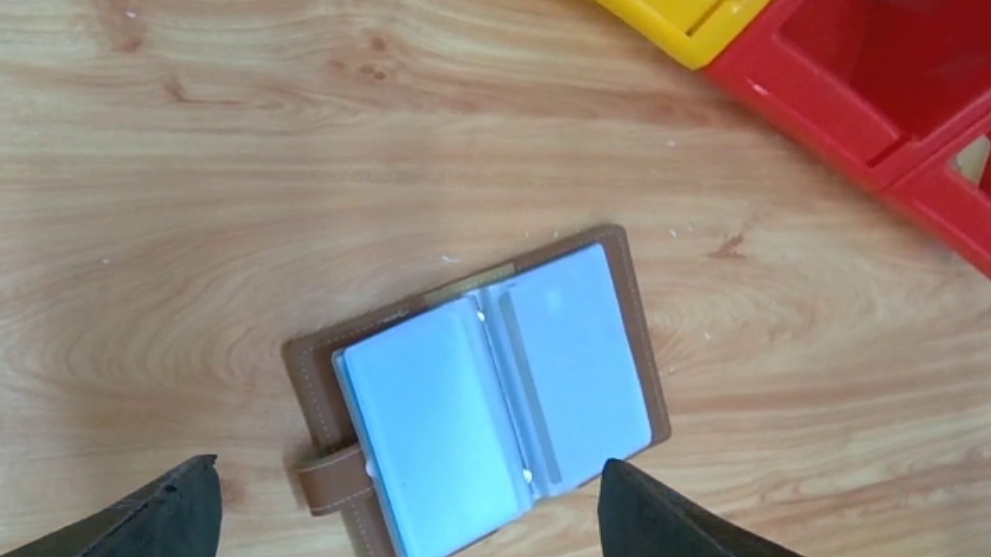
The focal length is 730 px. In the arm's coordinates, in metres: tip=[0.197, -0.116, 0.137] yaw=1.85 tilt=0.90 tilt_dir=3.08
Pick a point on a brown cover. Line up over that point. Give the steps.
Brown cover: pixel (335, 480)
Where the gripper would land: (271, 410)
Error right in the picture ≈ 0.021 m
Error up in the picture ≈ -0.025 m
Picture right, in the arm's axes = (cos(yaw), sin(yaw)) = (cos(1.85), sin(1.85)) = (-0.276, 0.961)
Picture up, in the arm's axes = (-sin(yaw), cos(yaw)) = (-0.961, -0.276)
Move = error right · picture right + error up · picture up = 0.021 · (-0.276, 0.961) + (-0.025) · (-0.961, -0.276) = (0.018, 0.027) m
Target = tip + move = (0.197, -0.116) + (0.018, 0.027) = (0.215, -0.089) m
Distance to move = √(0.018² + 0.027²) = 0.032 m
Already lined up (within 0.02 m)? 0.032 ≥ 0.02, so no
